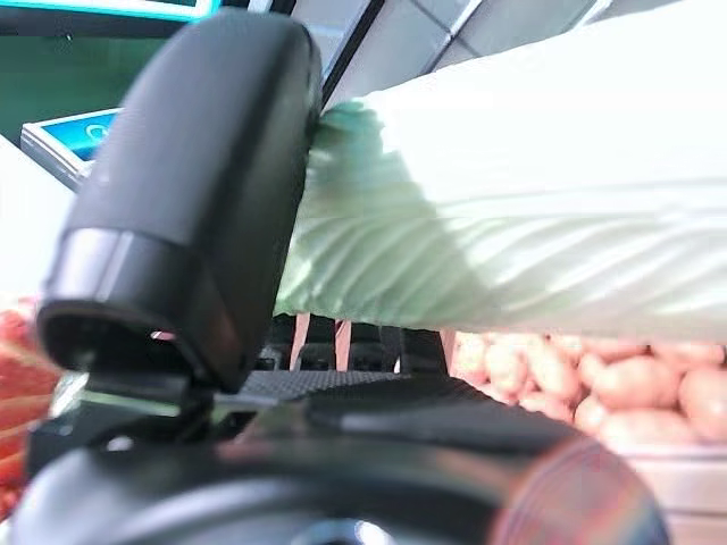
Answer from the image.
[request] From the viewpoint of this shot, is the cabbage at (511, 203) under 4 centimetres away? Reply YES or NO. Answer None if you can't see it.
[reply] NO.
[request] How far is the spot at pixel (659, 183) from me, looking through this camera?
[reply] About 7.0 centimetres.
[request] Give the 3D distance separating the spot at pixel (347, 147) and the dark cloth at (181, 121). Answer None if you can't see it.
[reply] None
